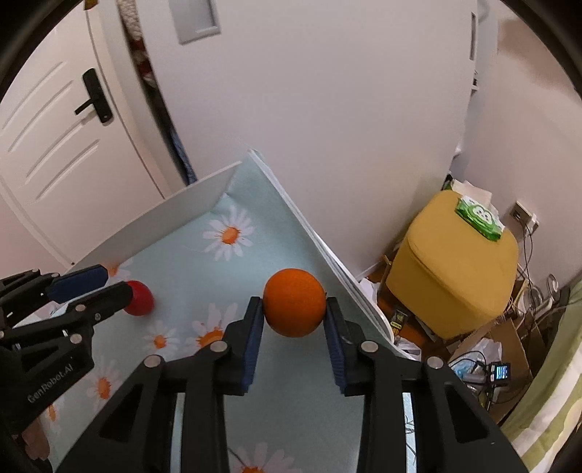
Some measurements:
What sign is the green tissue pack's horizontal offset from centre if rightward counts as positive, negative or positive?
positive

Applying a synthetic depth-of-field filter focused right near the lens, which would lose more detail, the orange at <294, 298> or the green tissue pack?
the green tissue pack

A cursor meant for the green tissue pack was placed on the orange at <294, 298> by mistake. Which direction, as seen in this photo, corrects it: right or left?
right

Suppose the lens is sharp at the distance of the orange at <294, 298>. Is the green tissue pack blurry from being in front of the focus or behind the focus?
behind the focus

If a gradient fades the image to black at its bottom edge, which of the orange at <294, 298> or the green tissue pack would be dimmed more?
the orange

